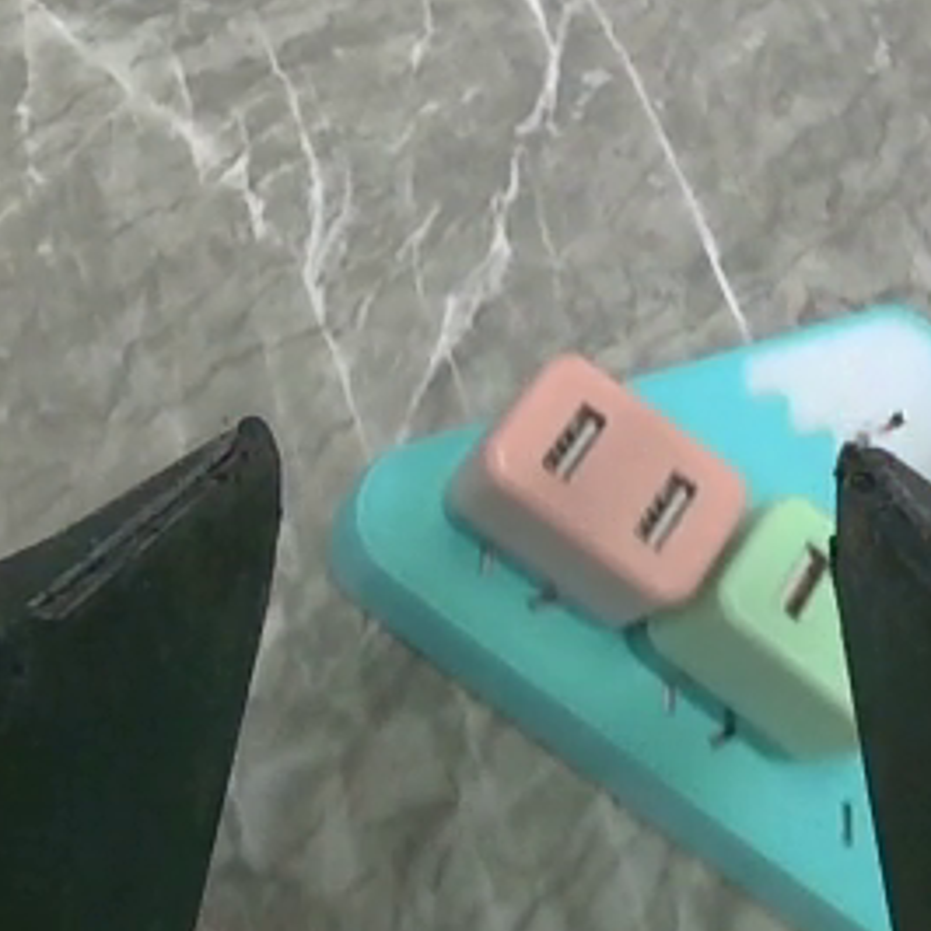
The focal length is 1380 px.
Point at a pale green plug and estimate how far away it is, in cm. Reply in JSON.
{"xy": [757, 645], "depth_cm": 21.5}
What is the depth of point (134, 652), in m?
0.107
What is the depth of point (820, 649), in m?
0.216
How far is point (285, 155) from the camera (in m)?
0.314
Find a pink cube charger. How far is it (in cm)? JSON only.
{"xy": [586, 488], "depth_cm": 21.3}
